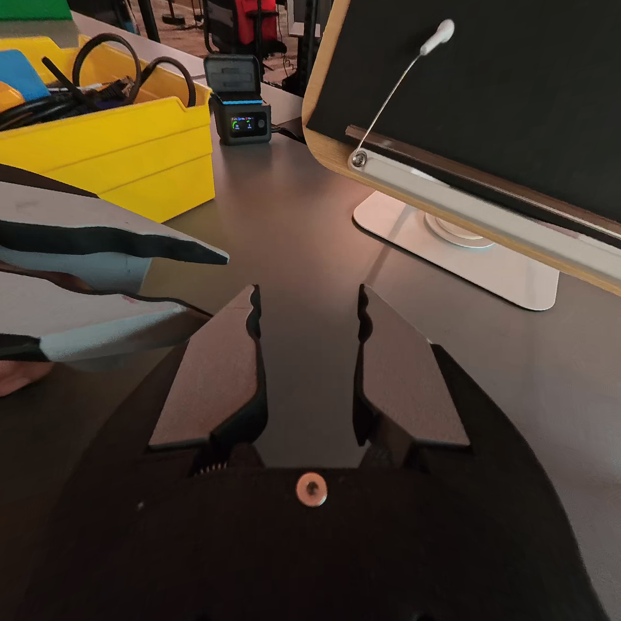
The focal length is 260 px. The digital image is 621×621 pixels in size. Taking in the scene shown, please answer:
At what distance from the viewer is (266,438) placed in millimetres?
163

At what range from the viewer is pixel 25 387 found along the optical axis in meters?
0.166

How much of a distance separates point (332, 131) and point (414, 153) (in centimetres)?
7.1

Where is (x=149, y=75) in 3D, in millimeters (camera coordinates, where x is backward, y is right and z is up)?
(-254, -157, 229)

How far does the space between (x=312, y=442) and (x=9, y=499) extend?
159 millimetres

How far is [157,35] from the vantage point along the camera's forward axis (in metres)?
1.216

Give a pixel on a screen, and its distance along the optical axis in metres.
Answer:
[244, 124], 0.372 metres

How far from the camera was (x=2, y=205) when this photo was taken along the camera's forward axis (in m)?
0.106

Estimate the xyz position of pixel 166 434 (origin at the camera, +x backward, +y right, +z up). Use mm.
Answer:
(-63, -35, -30)

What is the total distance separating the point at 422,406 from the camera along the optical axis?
0.071 m

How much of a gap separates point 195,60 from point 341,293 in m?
0.757

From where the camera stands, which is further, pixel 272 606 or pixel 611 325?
pixel 611 325

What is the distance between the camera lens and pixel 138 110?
194 millimetres

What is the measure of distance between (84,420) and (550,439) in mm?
305

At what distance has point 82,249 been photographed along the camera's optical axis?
12.3 centimetres

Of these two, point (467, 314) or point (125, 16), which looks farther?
point (125, 16)

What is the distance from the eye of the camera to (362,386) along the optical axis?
0.076 meters

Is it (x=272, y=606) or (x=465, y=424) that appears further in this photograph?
(x=465, y=424)
